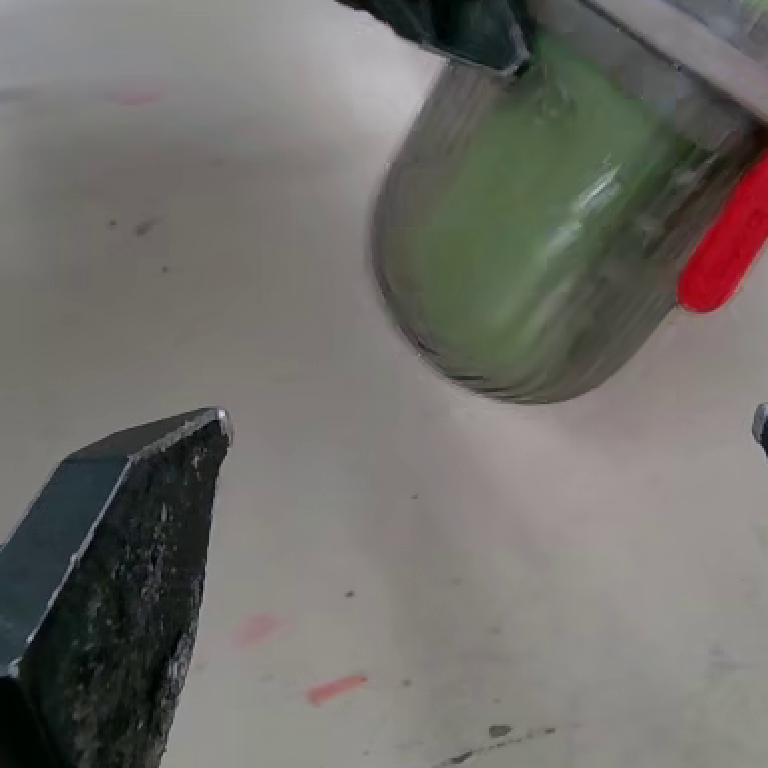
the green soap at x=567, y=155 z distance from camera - 13.2 cm
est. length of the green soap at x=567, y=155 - 5.6 cm
